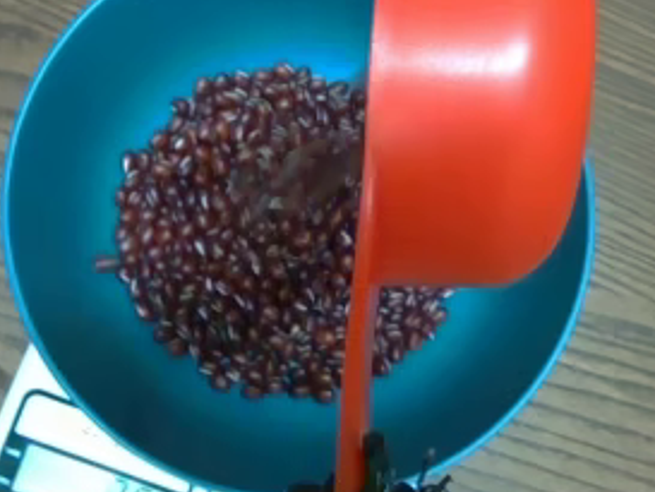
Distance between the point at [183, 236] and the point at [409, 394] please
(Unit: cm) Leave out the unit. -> 9.3
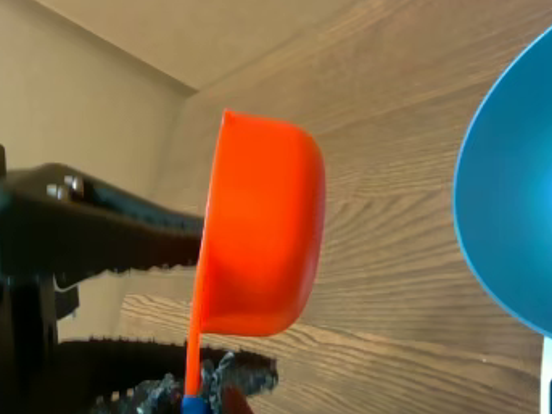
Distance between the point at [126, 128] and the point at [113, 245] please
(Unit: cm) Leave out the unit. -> 78.1
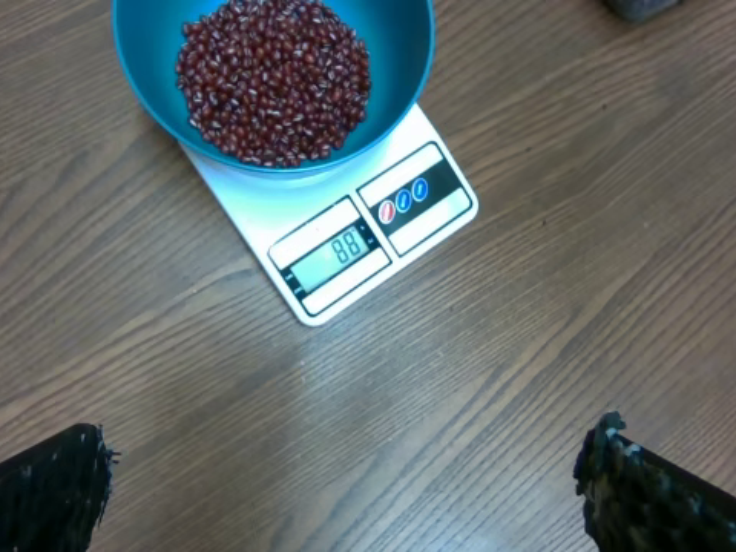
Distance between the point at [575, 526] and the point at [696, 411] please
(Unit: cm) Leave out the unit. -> 13.0
